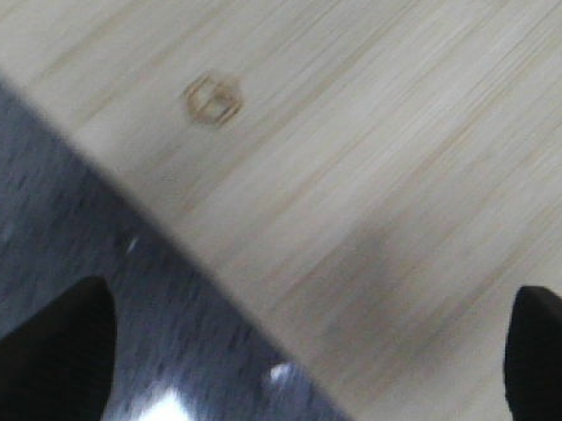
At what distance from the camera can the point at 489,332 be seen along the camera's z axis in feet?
0.646

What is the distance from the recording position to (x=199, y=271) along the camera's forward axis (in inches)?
8.16

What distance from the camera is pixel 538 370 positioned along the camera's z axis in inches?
4.07

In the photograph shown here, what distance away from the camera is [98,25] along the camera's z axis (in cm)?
19.0

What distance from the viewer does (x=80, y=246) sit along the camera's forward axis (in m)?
0.205

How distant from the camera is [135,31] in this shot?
191 mm

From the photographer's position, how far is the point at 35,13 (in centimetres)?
18.9

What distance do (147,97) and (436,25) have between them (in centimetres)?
9.4

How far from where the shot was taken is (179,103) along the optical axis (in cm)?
19.2

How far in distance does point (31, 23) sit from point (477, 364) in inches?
6.61

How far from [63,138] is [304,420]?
0.114 m

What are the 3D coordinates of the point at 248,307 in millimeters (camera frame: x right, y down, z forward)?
(-9, 28, 191)

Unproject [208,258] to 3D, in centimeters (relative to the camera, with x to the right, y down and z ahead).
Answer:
(-2.1, 1.4, 19.0)

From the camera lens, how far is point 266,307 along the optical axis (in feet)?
0.628

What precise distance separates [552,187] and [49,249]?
159 mm

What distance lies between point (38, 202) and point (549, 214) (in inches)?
6.33

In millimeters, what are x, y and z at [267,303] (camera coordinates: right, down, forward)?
(-4, 27, 191)
